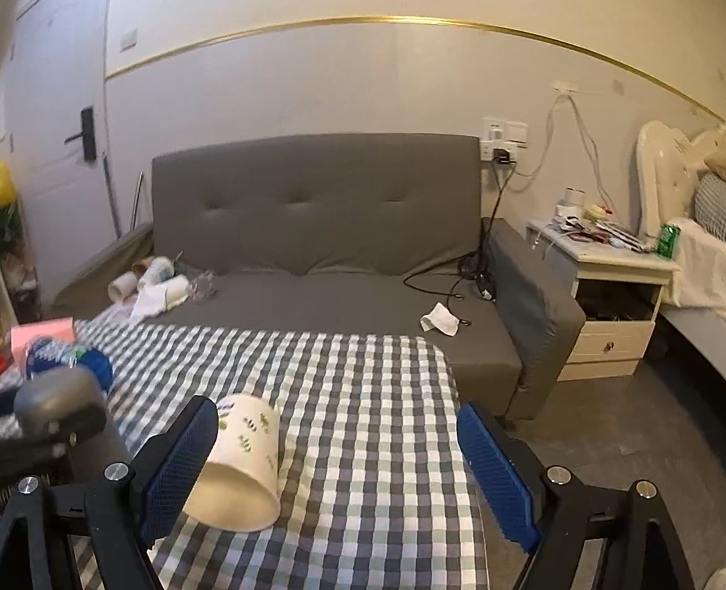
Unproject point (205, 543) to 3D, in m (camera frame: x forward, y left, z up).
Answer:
(0.167, 0.101, -0.164)

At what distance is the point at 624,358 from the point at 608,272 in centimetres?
39.6

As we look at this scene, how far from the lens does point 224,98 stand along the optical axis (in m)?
1.042

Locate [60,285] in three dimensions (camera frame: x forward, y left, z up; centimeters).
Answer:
(75.1, 91.0, 4.1)

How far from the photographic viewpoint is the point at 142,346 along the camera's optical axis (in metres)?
0.373

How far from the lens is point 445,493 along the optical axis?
21.4 cm

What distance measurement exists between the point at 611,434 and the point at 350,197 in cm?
112.5

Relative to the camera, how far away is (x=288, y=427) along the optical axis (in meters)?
0.274

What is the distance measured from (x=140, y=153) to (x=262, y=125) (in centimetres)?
55.0

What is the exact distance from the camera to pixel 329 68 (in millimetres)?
999

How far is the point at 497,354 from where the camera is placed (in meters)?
0.723

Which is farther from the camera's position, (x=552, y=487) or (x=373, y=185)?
(x=373, y=185)

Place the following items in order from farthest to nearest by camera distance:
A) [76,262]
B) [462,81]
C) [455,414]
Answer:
[76,262] > [462,81] > [455,414]

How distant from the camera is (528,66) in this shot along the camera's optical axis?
0.939m

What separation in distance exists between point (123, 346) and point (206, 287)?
60.8 cm

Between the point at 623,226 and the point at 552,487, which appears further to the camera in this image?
the point at 623,226

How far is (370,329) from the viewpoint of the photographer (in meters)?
0.809

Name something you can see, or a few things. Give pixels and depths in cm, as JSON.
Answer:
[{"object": "nightstand", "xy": [614, 290], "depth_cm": 103.1}]
